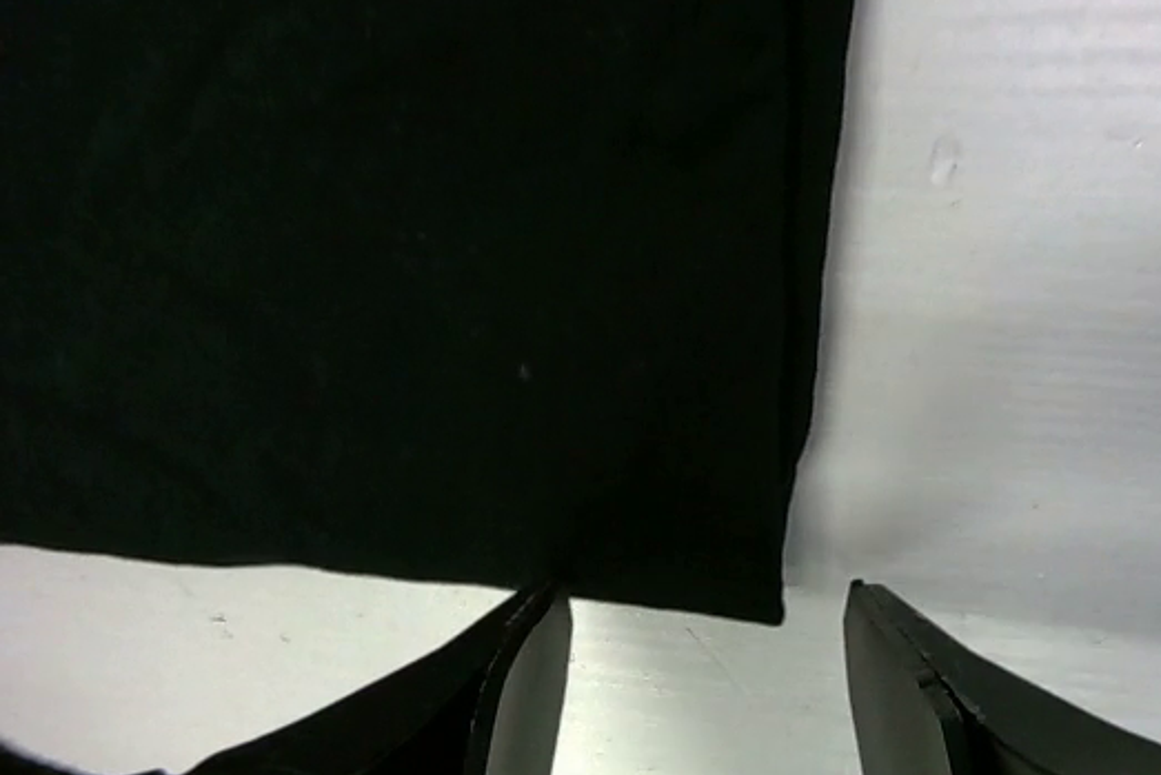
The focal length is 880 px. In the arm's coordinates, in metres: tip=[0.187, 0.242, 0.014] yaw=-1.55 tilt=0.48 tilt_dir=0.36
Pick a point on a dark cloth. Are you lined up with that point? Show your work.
Dark cloth: pixel (411, 260)
Where the gripper would land: (714, 568)
Gap right in the image ≈ -0.051 m
Gap up in the image ≈ 0.055 m
Image right, in the arm's axes = (cos(yaw), sin(yaw)) = (cos(-1.55), sin(-1.55)) = (0.021, -1.000)
Image up, in the arm's axes = (-sin(yaw), cos(yaw)) = (1.000, 0.021)
Move = gap right × image right + gap up × image up = -0.051 × (0.021, -1.000) + 0.055 × (1.000, 0.021) = (0.054, 0.052) m
Target = tip + move = (0.187, 0.242) + (0.054, 0.052) = (0.241, 0.294) m
Length of the move = √(0.054² + 0.052²) = 0.075 m
Lined up (within 0.02 m)? 0.075 ≥ 0.02, so no
